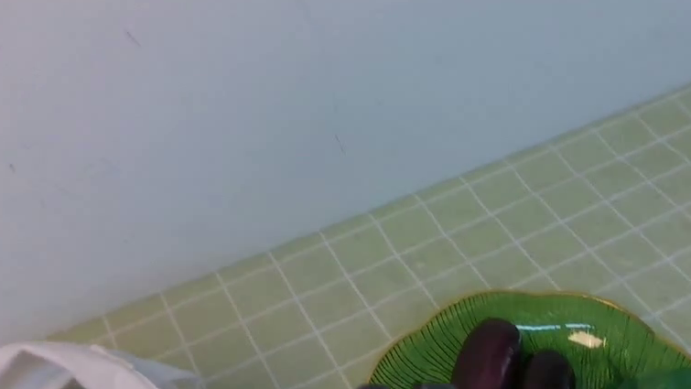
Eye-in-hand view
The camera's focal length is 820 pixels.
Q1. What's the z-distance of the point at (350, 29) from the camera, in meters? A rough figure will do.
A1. roughly 0.57 meters

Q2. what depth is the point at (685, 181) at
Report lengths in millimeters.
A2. roughly 706 millimeters

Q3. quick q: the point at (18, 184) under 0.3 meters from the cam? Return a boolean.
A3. false

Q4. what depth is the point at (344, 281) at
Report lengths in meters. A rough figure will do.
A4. roughly 0.65 meters

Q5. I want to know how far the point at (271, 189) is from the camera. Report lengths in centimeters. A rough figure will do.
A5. roughly 64 centimeters

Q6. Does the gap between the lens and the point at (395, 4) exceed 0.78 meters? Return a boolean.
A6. false

